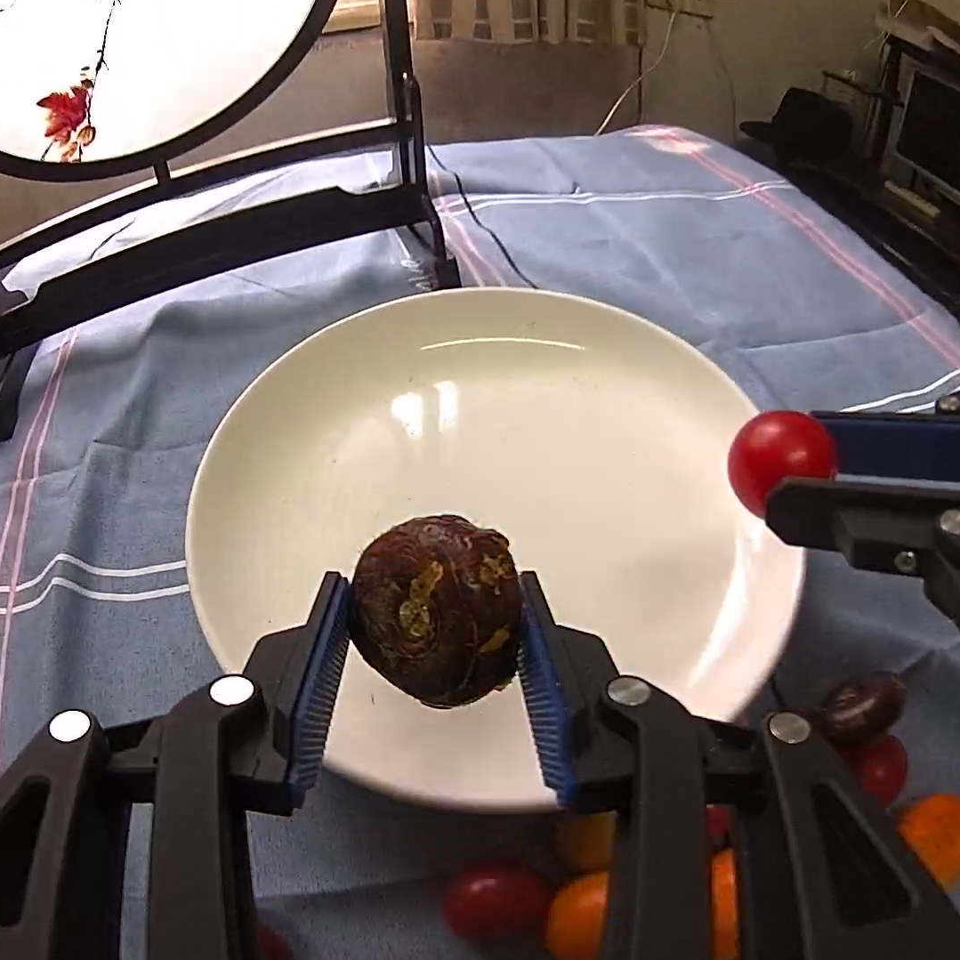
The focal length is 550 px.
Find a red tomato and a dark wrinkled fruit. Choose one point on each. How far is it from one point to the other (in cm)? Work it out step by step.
Red tomato: pixel (784, 444), depth ≈ 11.3 cm
Dark wrinkled fruit: pixel (433, 584), depth ≈ 10.3 cm
Gap across the image ≈ 9.0 cm
Depth gap = 11.3 - 10.3 = 1.0 cm
Total distance = √(gap across the image² + depth gap²) = √(9.0² + 1.0²) = 9.1 cm
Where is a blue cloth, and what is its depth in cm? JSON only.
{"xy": [18, 581], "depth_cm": 22.1}
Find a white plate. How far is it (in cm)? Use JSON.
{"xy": [557, 420], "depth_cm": 26.5}
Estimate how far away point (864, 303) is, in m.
0.330
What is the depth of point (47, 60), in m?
0.204
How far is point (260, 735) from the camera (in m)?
0.070
